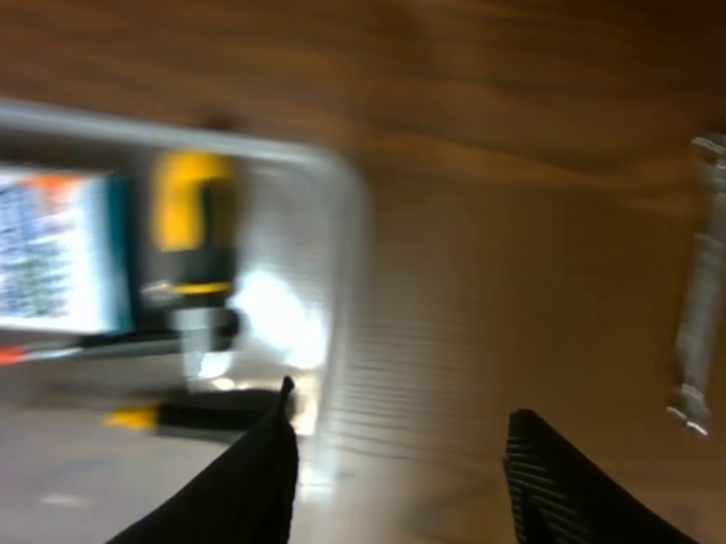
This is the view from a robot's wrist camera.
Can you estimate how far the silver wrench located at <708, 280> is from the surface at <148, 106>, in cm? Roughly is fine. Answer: Just about 30cm.
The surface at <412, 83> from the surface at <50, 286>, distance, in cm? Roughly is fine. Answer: I'd say 20cm.
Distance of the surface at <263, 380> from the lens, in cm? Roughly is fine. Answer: 28cm or so.
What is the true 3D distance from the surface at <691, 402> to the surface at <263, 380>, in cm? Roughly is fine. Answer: About 25cm, straight-line.
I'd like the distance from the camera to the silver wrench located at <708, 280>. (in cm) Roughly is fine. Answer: Its depth is about 25cm.
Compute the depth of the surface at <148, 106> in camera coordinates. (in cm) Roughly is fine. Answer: The surface at <148, 106> sits about 24cm away.
